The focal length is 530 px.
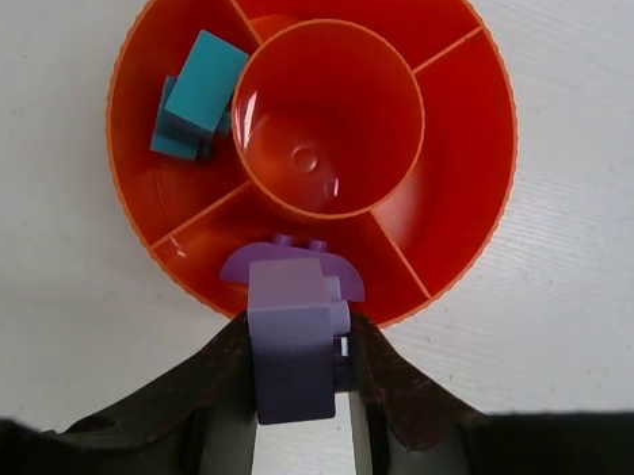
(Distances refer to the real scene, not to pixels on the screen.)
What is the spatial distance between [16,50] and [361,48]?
196mm

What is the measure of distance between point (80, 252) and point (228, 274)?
11.2cm

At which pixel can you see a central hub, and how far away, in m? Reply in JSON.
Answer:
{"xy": [327, 117], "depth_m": 0.242}

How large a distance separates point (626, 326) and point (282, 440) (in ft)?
0.701

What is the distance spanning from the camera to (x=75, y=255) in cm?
27.5

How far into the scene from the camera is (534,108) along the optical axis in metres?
0.304

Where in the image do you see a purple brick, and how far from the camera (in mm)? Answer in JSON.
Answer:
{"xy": [293, 338], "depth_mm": 126}

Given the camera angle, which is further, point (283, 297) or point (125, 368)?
point (125, 368)

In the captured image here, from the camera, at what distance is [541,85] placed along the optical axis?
1.000ft

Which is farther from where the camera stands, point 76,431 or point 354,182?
point 354,182

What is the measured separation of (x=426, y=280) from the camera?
20.6 centimetres

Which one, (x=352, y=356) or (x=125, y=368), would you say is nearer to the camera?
(x=352, y=356)

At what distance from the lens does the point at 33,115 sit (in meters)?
0.274

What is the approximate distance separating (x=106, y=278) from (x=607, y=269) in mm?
284

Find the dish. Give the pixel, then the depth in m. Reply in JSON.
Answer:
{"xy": [468, 138], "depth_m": 0.217}

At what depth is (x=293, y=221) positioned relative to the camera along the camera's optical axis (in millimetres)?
203

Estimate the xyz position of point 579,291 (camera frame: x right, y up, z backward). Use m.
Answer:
(0.154, -0.032, -0.307)

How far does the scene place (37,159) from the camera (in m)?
0.274

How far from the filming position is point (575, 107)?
1.007 ft

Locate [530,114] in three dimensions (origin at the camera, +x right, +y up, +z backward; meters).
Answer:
(0.122, 0.070, -0.304)
